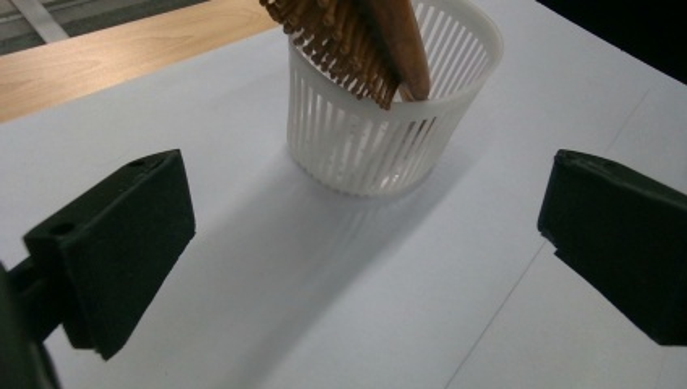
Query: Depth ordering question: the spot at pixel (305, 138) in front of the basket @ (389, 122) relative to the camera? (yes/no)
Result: no
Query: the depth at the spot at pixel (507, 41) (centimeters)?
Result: 40.9
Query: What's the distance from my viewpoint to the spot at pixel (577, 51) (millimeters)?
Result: 425
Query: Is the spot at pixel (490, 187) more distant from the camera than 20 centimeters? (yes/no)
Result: yes
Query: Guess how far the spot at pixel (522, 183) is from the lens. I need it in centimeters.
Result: 28.1
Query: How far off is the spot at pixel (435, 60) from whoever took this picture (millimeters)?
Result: 266
